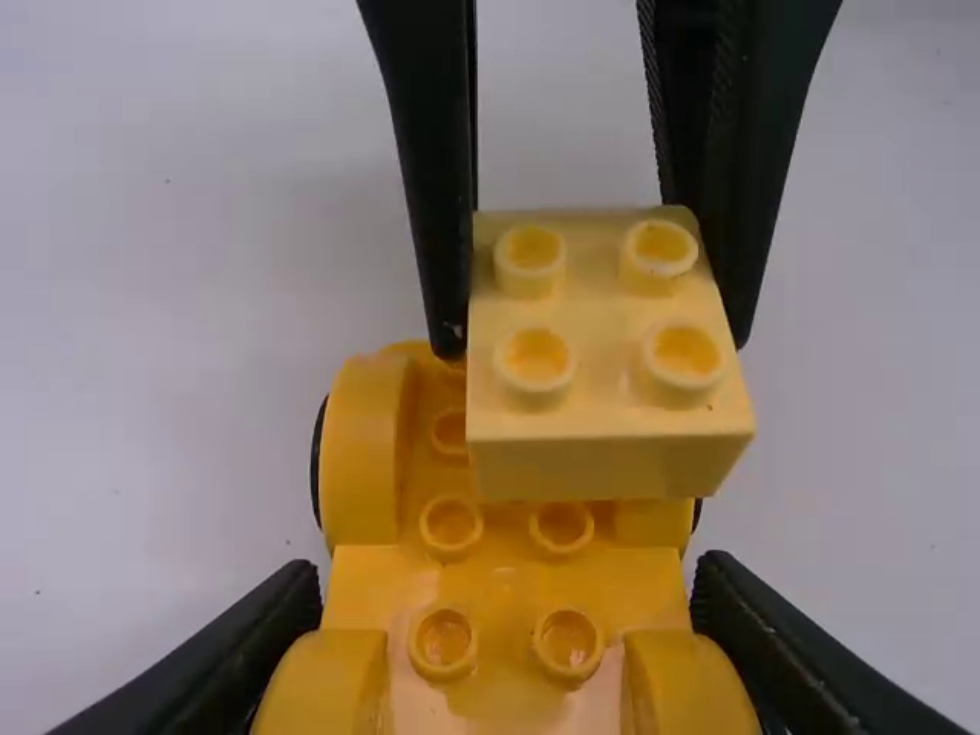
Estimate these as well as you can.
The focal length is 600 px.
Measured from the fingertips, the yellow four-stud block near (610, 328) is 4.7 cm away.
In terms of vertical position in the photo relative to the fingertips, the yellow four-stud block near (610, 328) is further up.
